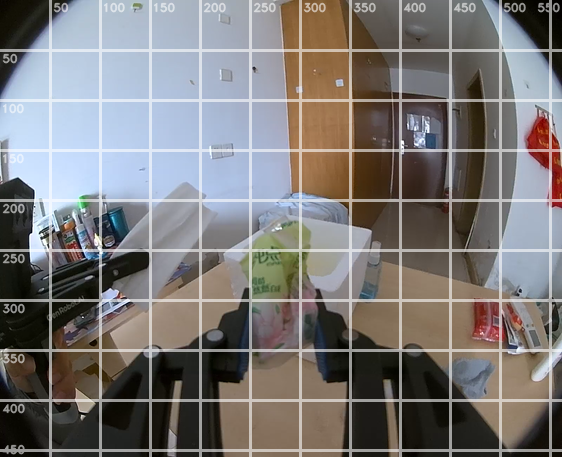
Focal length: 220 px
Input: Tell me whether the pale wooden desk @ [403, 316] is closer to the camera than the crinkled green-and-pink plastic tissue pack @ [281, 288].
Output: No
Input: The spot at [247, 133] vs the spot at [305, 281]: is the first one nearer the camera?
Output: No
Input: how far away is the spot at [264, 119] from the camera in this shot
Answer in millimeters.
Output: 1436 mm
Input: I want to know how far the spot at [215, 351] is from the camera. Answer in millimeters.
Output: 67 mm
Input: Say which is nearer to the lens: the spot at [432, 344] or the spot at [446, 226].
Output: The spot at [432, 344]
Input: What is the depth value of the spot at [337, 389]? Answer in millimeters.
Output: 247 mm
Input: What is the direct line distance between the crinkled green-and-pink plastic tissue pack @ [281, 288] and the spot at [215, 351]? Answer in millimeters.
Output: 46 mm
